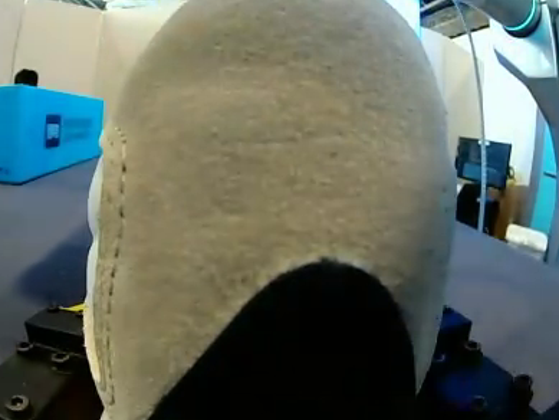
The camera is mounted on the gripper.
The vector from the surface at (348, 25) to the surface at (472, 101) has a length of 122 inches.
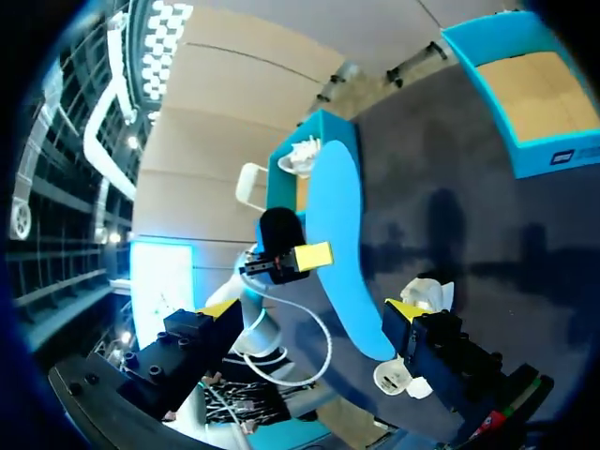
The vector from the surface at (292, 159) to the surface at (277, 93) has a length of 71 inches.
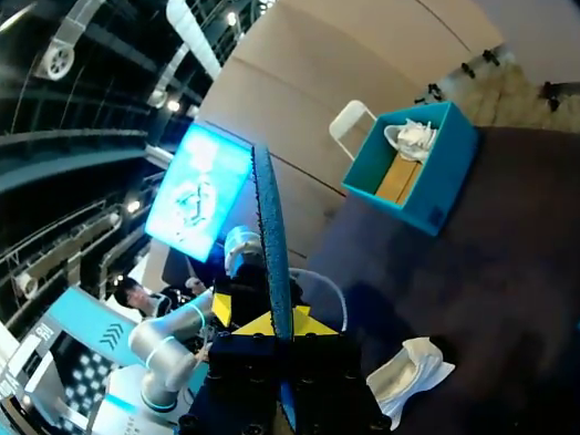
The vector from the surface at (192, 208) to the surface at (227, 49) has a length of 196 inches.
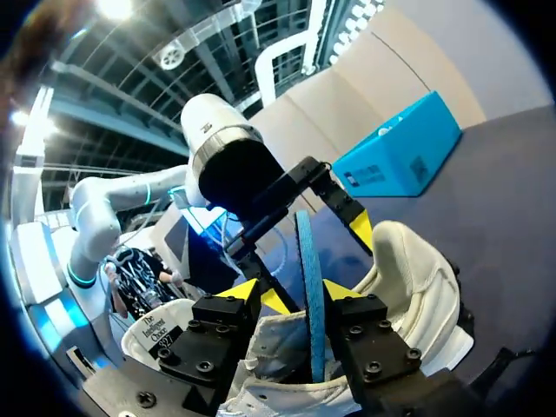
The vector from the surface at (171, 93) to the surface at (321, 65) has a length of 174 inches.
